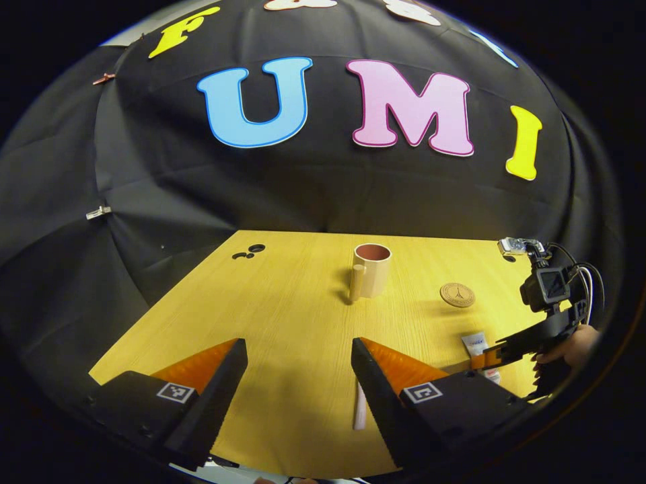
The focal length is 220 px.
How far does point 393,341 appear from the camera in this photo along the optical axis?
304mm

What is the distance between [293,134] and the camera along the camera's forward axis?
1.578 feet

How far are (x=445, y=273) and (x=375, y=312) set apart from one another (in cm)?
24.6

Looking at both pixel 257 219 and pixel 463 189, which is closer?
pixel 463 189

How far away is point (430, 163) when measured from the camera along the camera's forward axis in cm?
49.6

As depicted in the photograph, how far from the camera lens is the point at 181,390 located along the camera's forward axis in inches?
2.25

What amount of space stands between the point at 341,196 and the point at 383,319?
388 millimetres

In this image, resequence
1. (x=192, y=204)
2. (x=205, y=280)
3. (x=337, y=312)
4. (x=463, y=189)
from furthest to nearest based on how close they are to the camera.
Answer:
(x=192, y=204) > (x=463, y=189) > (x=205, y=280) > (x=337, y=312)

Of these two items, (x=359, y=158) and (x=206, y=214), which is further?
(x=206, y=214)

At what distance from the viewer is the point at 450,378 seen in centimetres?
7.2

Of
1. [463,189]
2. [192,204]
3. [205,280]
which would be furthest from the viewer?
[192,204]

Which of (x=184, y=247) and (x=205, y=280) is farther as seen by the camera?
(x=184, y=247)

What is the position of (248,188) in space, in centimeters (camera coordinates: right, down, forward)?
(-21.6, -18.2, 59.1)

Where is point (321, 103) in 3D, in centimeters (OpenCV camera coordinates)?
(0.8, -38.7, 43.0)

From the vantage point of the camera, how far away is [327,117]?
0.45 m

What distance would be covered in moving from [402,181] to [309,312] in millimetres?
445

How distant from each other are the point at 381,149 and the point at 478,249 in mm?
476

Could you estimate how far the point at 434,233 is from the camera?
2.022 feet

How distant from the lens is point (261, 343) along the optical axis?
0.30m

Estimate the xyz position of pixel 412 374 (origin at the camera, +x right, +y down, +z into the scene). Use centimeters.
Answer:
(5.2, 8.1, 9.1)

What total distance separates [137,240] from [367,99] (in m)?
0.85

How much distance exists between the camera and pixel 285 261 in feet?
1.75

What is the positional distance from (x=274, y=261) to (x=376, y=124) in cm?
47.4
